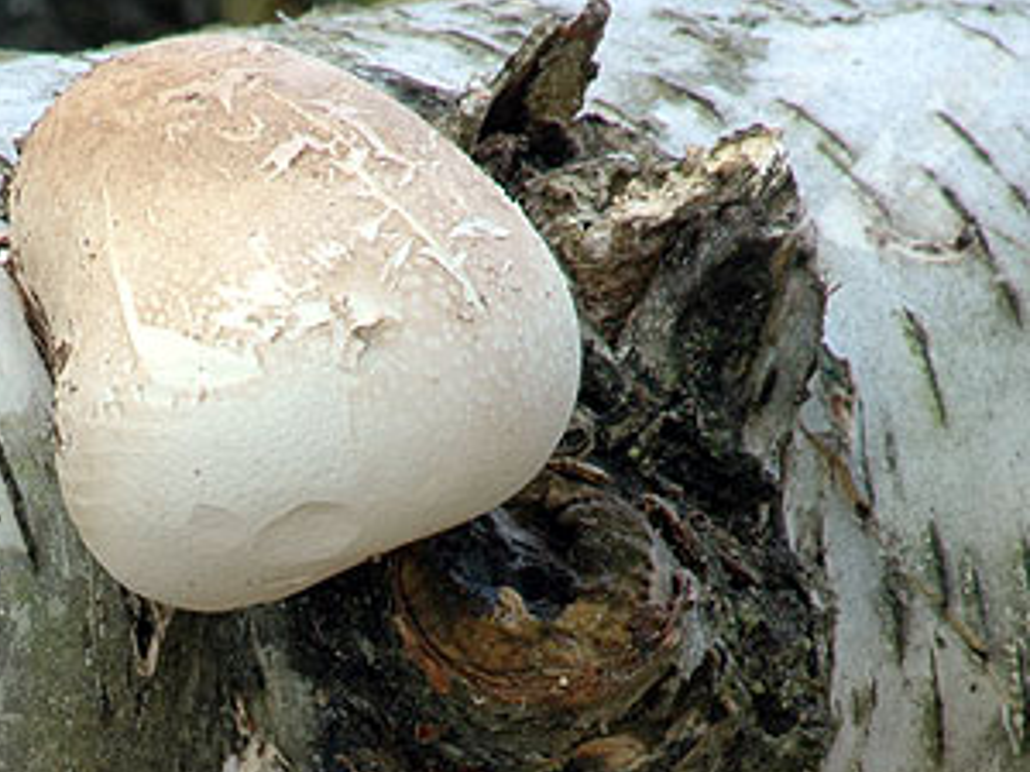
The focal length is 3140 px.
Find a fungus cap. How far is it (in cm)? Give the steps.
Location: (279, 317)
Endpoints: (60, 97), (465, 516)
Span in the image = √((465 − 60)² + (516 − 97)²) = 583 px
Real span ≈ 9.0 cm
Depth = focal length × real span / span in the image = 3140 × 9.0 / 583 = 48.5 cm
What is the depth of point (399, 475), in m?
0.481
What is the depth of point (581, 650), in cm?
51.9
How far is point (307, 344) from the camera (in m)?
0.473
